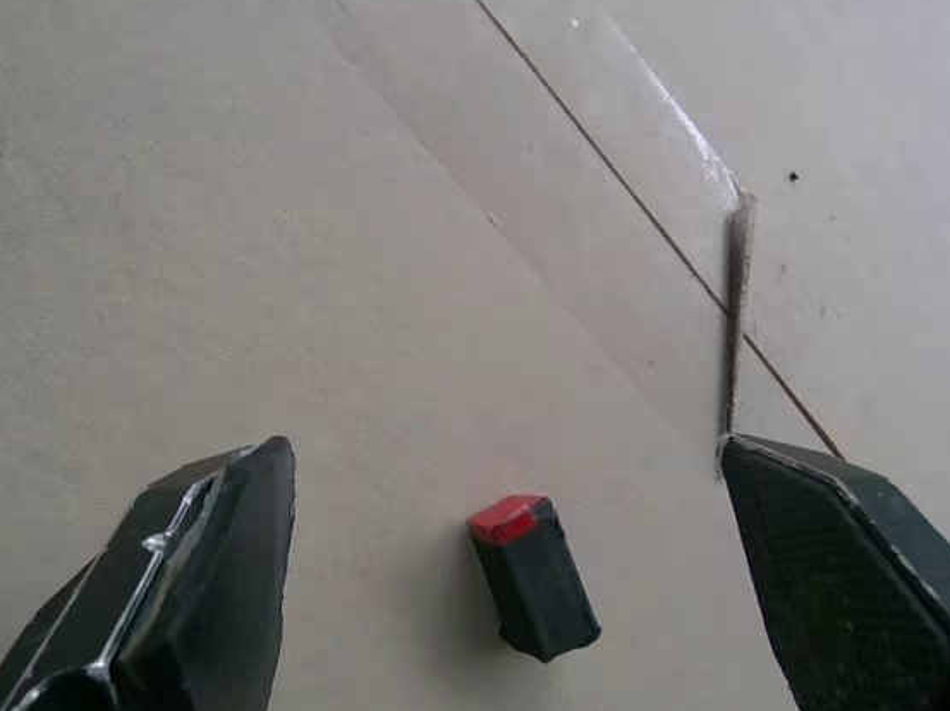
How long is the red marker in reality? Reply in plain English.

I'd guess 3.4 centimetres.

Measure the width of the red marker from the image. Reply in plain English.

Close to 1.9 centimetres.

